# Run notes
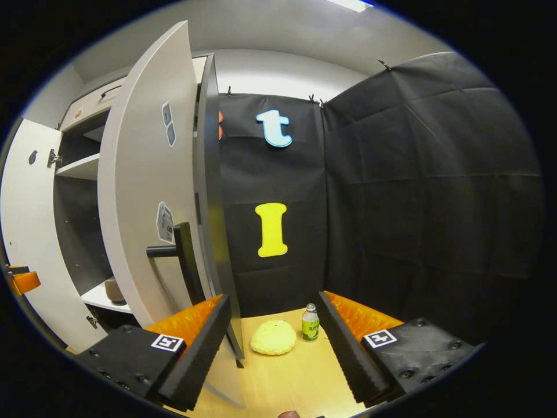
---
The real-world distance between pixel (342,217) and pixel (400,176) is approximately 0.454 m.
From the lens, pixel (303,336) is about 0.564 m away.
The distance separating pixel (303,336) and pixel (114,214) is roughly 0.762 m.
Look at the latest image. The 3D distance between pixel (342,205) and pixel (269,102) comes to 0.885 m.
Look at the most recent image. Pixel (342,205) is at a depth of 1.027 m.
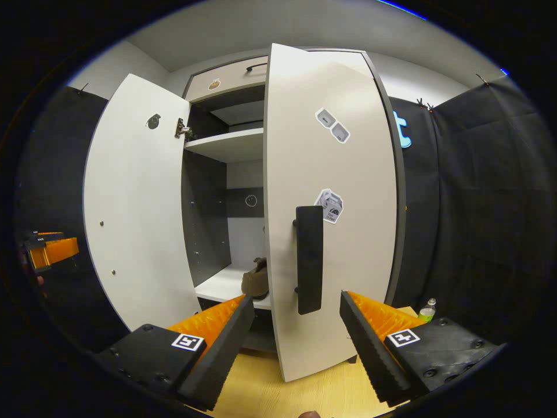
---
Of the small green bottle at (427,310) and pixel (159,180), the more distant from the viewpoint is the small green bottle at (427,310).
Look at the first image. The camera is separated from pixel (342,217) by 1.032 m.
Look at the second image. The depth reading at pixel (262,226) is 0.692 m.
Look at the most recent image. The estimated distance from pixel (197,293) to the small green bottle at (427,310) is 0.785 m.
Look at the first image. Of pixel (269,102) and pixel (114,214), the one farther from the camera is pixel (269,102).
